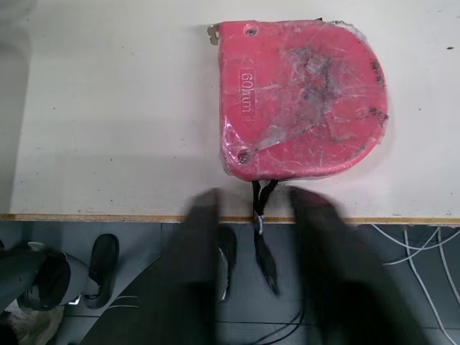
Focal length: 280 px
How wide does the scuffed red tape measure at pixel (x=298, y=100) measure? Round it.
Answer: 6 centimetres.
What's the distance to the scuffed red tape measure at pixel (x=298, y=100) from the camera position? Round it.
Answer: 10 centimetres.
